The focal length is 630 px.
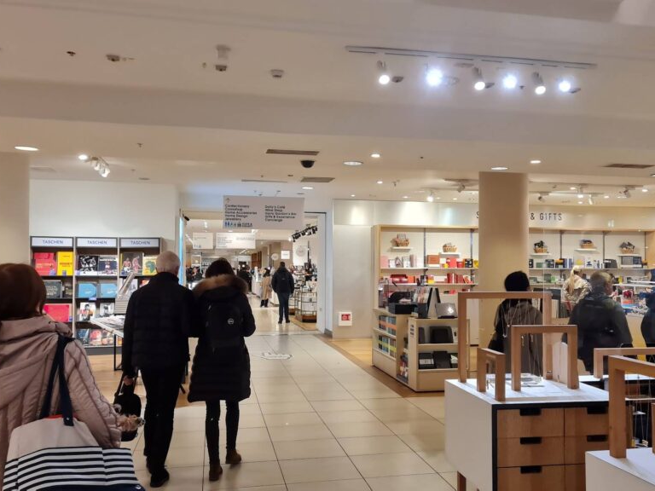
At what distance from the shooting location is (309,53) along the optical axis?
4.38 m

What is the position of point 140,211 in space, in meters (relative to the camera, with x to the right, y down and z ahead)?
(-3.18, -0.57, 11.02)

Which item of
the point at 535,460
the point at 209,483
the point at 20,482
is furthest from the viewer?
the point at 209,483

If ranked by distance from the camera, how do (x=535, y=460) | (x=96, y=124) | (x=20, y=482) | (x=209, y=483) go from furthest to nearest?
(x=96, y=124)
(x=209, y=483)
(x=535, y=460)
(x=20, y=482)

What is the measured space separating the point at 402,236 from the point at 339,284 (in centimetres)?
165

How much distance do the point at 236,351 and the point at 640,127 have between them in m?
4.54

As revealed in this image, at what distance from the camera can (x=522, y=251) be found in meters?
8.20

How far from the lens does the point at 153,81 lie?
5.13 metres

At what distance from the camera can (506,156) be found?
6.68 meters

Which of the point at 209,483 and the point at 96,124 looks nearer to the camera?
the point at 209,483

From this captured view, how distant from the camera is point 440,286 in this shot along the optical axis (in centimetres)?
1291

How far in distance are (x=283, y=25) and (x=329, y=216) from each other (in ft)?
30.9

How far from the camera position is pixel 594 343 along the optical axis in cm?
548

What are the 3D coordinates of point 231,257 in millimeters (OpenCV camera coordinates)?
(-6857, 828, 46027)

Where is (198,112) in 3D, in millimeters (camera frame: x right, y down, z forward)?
(-1098, -1140, 5488)

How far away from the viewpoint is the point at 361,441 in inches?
213

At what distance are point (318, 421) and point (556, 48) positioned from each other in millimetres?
3935

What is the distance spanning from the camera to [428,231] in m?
13.1

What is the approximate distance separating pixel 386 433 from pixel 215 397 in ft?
5.94

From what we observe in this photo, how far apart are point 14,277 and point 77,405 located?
48cm

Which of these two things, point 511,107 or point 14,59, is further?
point 511,107

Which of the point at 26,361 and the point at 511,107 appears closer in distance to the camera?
the point at 26,361

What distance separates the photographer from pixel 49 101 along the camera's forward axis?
5.27 meters
